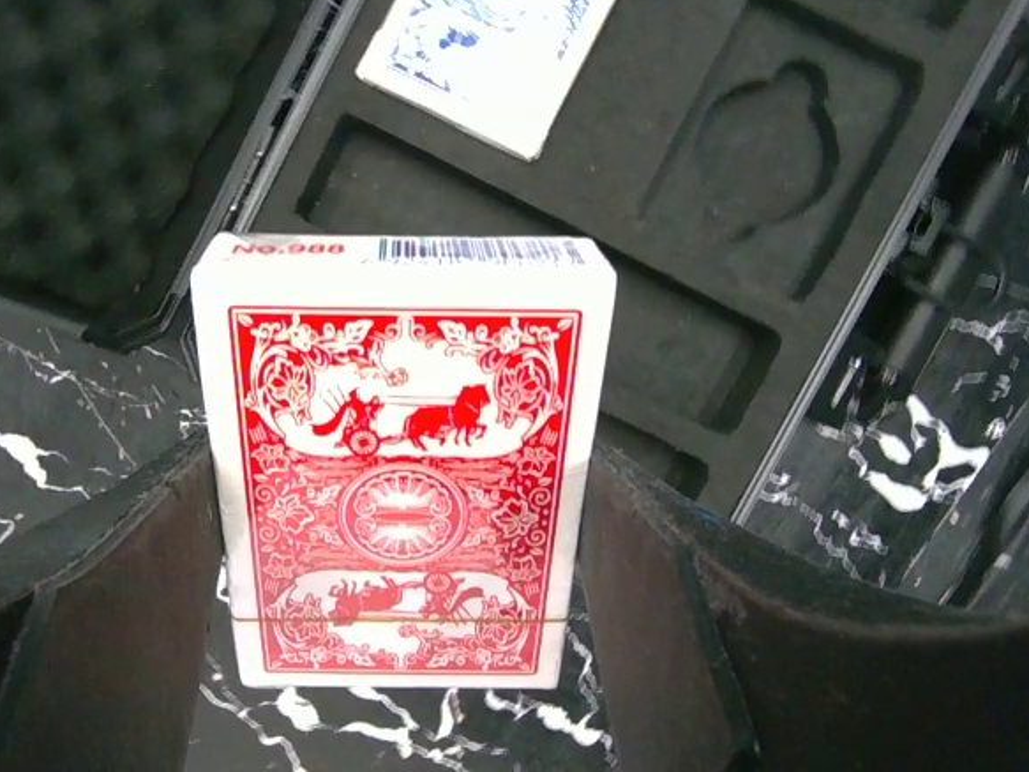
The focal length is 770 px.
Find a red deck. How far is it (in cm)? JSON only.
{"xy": [403, 456], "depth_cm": 12.8}
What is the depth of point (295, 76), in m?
0.265
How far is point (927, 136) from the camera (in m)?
0.259
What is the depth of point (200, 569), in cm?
11.7
